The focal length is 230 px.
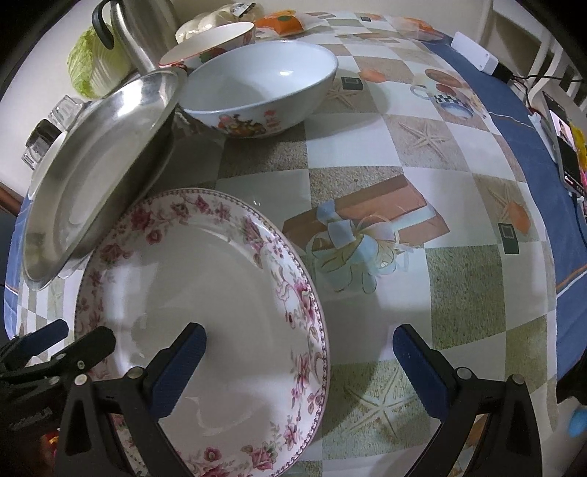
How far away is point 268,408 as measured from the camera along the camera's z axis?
9.7cm

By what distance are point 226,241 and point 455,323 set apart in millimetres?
145

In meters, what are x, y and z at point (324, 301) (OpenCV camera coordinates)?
(0.015, 0.023, 0.119)

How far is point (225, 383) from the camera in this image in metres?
0.106

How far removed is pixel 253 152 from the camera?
0.153 metres

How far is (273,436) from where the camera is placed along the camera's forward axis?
8.8 cm

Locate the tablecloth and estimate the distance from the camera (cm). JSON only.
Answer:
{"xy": [458, 286], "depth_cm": 11.2}

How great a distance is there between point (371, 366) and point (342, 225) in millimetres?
82

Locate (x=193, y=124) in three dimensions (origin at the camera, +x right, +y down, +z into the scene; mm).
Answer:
(-101, -129, 172)

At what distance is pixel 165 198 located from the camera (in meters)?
0.117

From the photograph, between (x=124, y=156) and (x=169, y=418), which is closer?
(x=169, y=418)

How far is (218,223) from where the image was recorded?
12.2cm

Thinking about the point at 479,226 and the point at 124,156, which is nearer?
the point at 479,226

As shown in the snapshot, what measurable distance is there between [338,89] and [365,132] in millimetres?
66

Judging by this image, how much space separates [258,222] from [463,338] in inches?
5.37

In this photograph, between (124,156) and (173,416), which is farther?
(124,156)

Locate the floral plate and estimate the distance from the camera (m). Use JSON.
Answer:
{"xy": [206, 293], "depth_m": 0.121}

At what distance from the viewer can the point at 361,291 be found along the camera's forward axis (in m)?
0.119

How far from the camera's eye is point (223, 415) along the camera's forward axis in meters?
0.102
